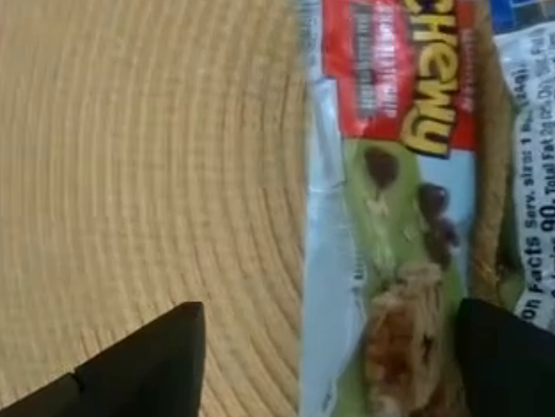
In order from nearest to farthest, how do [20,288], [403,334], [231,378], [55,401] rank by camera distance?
[55,401] → [403,334] → [231,378] → [20,288]

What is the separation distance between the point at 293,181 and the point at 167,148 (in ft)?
0.12

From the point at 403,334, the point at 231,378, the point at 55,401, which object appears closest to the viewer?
the point at 55,401

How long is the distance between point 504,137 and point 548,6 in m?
0.03

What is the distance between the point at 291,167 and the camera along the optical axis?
0.14 meters

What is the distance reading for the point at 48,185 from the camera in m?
0.17

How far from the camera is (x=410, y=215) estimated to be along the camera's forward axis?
0.11 m

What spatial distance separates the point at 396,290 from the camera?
103 millimetres

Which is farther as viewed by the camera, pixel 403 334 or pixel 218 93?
pixel 218 93

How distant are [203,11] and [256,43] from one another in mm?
19

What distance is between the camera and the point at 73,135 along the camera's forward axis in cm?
16.9

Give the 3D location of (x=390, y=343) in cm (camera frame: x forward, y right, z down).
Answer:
(10.1, 2.0, 2.4)

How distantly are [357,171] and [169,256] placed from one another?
0.07m

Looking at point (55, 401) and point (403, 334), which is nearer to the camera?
point (55, 401)

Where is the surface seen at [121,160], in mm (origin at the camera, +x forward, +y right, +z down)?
(162, -44, -13)

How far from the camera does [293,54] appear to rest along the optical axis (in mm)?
144

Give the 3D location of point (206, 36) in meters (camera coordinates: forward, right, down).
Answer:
(0.154, -0.019, -0.045)

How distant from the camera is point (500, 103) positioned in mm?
111

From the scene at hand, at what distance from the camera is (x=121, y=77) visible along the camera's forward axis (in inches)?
6.43

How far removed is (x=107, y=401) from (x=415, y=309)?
0.189 ft

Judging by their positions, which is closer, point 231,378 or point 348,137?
point 348,137

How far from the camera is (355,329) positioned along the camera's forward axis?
0.342 ft
